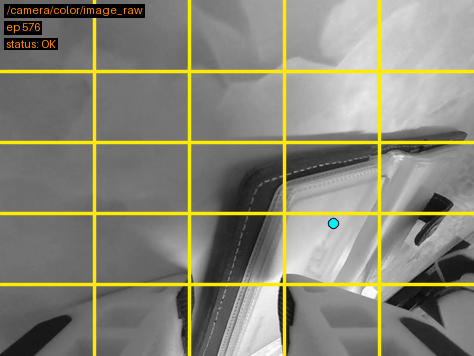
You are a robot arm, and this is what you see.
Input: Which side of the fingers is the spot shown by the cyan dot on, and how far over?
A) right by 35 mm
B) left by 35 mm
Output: A
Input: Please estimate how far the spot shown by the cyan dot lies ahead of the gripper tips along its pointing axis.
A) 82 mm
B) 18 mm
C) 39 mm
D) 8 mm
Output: B
